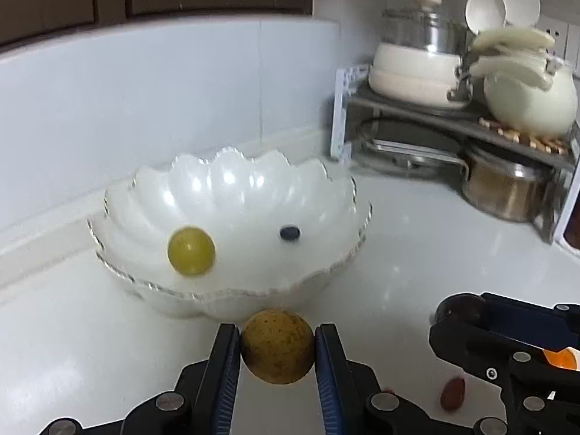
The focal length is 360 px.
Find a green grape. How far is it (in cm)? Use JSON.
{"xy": [190, 249], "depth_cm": 34.1}
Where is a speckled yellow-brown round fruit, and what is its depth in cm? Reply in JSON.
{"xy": [275, 336], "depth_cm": 11.6}
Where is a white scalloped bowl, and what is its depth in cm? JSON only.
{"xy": [239, 199], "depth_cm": 47.2}
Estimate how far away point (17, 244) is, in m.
0.345
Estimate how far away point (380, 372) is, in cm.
27.5
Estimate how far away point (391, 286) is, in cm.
36.4
